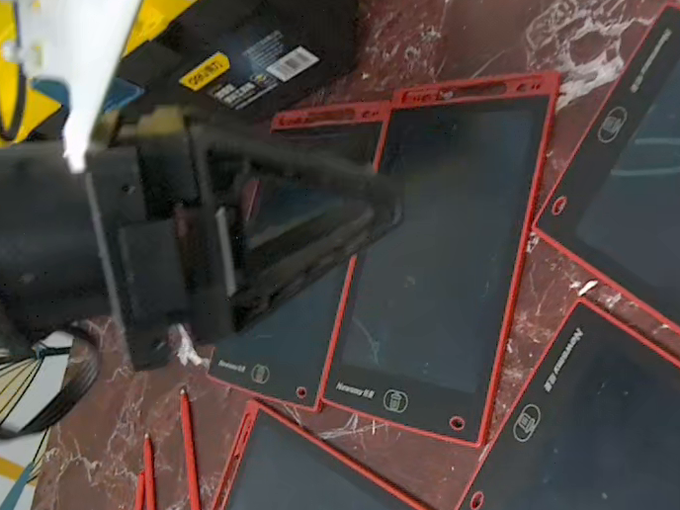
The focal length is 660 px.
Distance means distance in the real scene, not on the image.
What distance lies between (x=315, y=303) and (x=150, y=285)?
29.9 cm

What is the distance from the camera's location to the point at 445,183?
0.45 m

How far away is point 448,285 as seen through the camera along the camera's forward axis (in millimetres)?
426

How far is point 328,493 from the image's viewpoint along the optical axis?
45.2cm

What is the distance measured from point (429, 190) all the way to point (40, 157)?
27.0 centimetres

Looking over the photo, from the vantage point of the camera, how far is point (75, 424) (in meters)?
0.74

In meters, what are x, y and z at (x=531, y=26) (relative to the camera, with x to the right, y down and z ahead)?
(0.129, -0.141, 0.437)

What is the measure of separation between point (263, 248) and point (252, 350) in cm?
30.1

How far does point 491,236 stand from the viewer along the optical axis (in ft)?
1.34

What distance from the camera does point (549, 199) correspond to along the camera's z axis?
0.39m

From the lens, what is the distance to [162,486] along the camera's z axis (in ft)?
1.97

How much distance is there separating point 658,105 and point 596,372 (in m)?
0.14

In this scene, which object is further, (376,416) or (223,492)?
(223,492)

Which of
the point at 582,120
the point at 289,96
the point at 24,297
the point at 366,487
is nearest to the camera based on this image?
the point at 24,297

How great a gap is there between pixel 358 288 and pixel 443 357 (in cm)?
9.7

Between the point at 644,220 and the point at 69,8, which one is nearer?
the point at 69,8

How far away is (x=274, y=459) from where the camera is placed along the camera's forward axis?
502 millimetres

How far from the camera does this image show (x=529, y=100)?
41.8cm

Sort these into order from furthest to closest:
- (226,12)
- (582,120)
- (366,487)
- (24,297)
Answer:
(226,12) > (366,487) > (582,120) > (24,297)

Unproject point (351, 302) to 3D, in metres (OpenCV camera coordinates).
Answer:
(0.012, 0.033, 0.488)

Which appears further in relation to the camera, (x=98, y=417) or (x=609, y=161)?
(x=98, y=417)

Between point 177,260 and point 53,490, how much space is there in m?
0.61

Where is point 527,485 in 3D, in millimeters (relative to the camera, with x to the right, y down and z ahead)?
(102, 117, 343)
